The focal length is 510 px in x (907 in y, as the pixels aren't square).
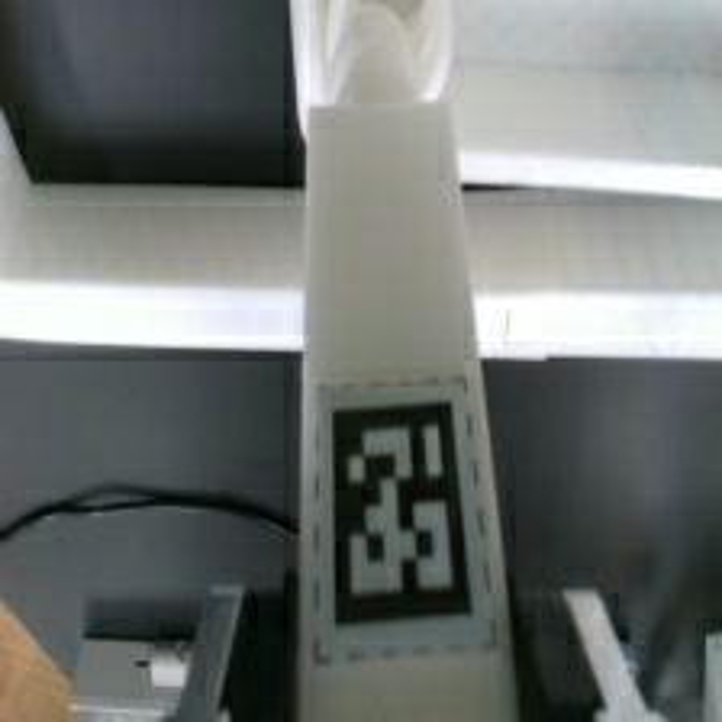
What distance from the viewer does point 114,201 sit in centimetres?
20.1

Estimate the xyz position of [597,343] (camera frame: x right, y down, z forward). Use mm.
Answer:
(85, -2, 187)

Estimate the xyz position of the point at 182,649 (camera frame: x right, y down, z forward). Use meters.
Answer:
(-0.154, 0.139, 0.428)

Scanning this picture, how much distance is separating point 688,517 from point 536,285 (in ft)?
0.623

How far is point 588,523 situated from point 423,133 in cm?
26.1

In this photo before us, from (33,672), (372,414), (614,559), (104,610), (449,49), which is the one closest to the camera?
(372,414)

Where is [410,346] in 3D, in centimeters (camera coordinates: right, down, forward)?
(0.7, -0.1, 8.2)

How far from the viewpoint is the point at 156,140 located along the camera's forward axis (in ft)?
0.635

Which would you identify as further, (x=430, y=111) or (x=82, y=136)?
(x=82, y=136)

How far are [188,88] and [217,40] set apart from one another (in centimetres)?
1.7

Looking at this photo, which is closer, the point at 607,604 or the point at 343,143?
the point at 343,143

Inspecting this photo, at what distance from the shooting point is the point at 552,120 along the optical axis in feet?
0.515

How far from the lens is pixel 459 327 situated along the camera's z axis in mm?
83

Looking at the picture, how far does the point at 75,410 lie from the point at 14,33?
0.139 metres

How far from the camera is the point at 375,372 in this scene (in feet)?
0.264

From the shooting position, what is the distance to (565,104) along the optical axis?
0.159m

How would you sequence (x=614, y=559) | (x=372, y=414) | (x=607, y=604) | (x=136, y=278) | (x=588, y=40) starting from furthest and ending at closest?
(x=607, y=604) > (x=614, y=559) > (x=136, y=278) > (x=588, y=40) > (x=372, y=414)

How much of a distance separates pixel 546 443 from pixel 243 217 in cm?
17.3

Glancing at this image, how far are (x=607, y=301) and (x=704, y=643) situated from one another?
297 millimetres

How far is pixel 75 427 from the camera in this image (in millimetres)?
290

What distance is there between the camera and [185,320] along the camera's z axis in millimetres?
193

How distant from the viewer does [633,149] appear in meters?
0.153

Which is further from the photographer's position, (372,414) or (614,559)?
(614,559)
